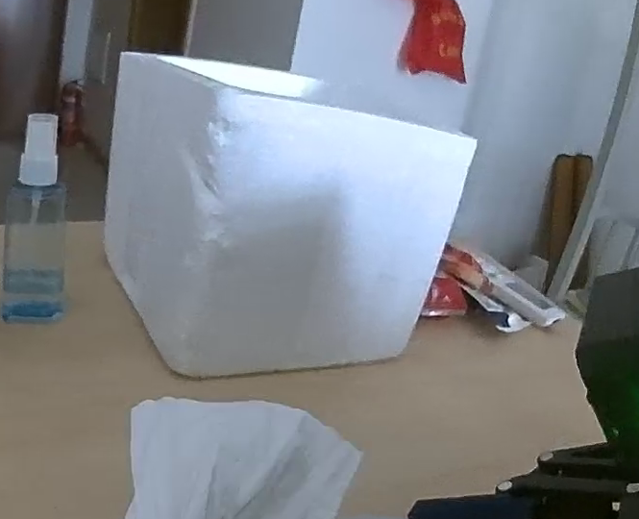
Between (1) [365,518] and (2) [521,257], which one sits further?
(2) [521,257]

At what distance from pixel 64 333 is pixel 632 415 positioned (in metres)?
0.305

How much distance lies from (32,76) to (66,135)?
0.491 m

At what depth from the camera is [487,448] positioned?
33.9 cm

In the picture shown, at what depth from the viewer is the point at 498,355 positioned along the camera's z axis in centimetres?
47.0

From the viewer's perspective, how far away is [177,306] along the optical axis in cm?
30.7

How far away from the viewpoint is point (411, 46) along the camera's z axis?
176.7 centimetres

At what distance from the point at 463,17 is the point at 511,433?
1.799 meters

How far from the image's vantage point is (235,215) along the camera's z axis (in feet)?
0.939

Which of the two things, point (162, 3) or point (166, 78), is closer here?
point (166, 78)

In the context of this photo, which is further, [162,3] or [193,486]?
[162,3]

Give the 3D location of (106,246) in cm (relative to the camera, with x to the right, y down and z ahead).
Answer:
(-15.8, -1.3, 42.4)

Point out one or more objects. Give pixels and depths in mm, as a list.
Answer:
- small blue spray bottle (35, 234): 315 mm
- white paper tissue (239, 483): 128 mm
- large white foam block (287, 214): 301 mm

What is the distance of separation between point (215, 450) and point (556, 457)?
183mm

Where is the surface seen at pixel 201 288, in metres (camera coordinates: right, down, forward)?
(-0.060, 0.015, 0.296)

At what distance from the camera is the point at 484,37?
1.932 meters

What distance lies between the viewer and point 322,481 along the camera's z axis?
0.137 meters

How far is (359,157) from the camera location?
30.8 centimetres
